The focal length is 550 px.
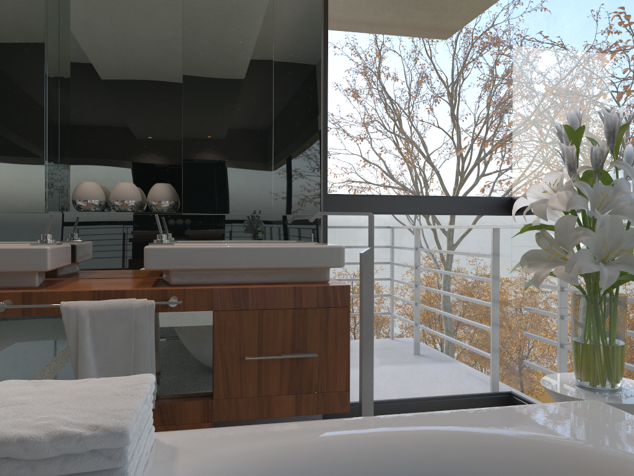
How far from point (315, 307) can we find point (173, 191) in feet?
2.86

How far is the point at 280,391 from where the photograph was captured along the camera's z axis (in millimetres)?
2017

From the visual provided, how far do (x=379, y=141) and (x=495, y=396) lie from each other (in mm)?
2952

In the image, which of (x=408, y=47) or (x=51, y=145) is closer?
(x=51, y=145)

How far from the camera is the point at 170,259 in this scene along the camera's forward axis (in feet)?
6.52

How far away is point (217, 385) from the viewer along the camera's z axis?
197 centimetres

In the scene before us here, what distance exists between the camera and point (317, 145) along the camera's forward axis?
2518 mm

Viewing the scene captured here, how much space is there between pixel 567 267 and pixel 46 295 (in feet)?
5.30

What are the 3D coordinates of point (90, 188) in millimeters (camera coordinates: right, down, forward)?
(-968, -189, 2342)

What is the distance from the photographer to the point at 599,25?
4301 millimetres

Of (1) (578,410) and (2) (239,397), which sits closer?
(1) (578,410)

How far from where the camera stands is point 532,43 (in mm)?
5113

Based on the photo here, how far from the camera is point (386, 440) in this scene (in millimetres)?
1097

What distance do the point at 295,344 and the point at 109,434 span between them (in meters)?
1.27

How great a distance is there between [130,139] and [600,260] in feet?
6.61

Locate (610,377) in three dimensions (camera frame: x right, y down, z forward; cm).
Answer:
(79, 39, 148)

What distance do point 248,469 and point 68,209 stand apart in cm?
188

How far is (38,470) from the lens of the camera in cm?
76

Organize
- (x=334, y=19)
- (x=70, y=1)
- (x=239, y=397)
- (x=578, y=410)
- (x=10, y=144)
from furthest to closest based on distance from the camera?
1. (x=334, y=19)
2. (x=70, y=1)
3. (x=10, y=144)
4. (x=239, y=397)
5. (x=578, y=410)

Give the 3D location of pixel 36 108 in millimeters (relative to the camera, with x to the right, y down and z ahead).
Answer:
(-1144, -507, 2242)

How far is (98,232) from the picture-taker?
2.31 meters

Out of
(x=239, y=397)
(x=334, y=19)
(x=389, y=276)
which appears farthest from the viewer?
(x=334, y=19)

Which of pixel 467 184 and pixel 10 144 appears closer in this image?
pixel 10 144
